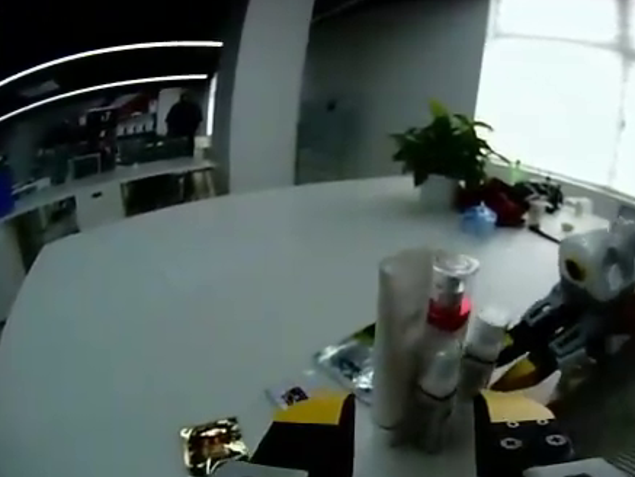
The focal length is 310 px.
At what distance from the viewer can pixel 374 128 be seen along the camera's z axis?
2.867 metres

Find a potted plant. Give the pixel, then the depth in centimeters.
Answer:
(443, 149), 92.3 centimeters

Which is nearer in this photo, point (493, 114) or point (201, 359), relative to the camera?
point (201, 359)

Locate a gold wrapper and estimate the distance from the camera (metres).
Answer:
(211, 445), 0.230 metres

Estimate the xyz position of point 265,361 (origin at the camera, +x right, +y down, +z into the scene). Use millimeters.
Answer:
(-68, 141, 343)

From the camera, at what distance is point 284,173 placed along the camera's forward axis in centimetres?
306.5

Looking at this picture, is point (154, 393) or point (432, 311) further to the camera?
point (154, 393)

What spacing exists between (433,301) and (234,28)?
3.082 metres

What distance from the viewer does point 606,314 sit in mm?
177

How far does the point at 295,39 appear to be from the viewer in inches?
99.16

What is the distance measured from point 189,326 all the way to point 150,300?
124 millimetres

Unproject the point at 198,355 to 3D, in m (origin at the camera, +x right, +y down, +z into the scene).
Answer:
(-0.158, 0.138, 0.349)

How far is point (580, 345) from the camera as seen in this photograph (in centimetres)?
18.2

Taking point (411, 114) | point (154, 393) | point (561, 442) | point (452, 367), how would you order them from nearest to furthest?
point (561, 442) < point (452, 367) < point (154, 393) < point (411, 114)

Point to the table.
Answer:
(159,327)

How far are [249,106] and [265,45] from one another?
0.590 meters

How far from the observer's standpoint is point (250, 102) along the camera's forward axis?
2.575 m

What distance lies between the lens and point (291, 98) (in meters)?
2.772

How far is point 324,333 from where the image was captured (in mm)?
391

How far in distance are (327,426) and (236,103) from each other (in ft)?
9.297
